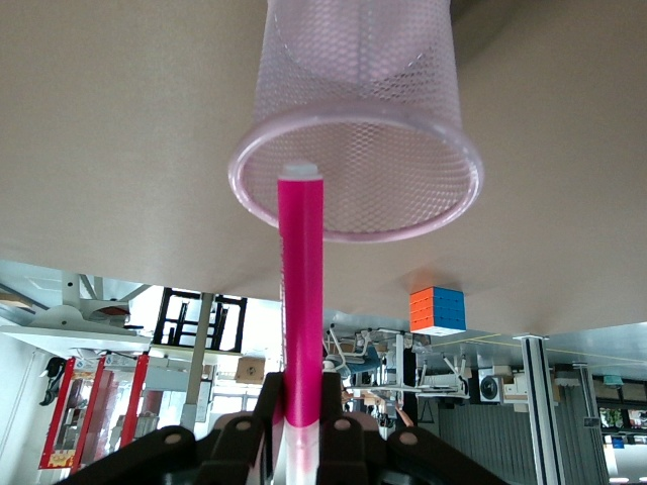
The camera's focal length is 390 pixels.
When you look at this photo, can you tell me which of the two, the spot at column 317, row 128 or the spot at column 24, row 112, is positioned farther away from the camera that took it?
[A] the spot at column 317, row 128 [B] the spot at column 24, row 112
[B] the spot at column 24, row 112
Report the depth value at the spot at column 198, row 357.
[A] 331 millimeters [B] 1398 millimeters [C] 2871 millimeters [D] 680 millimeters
[D] 680 millimeters
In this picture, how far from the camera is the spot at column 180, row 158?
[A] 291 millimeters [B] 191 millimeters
[A] 291 millimeters
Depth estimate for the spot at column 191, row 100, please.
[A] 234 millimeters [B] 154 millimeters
[A] 234 millimeters
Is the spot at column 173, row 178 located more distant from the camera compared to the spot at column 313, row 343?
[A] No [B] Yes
[B] Yes
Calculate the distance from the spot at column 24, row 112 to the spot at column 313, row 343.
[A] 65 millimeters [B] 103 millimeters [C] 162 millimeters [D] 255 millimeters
[D] 255 millimeters
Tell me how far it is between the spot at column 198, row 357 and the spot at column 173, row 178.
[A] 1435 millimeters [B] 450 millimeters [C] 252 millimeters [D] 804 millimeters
[B] 450 millimeters
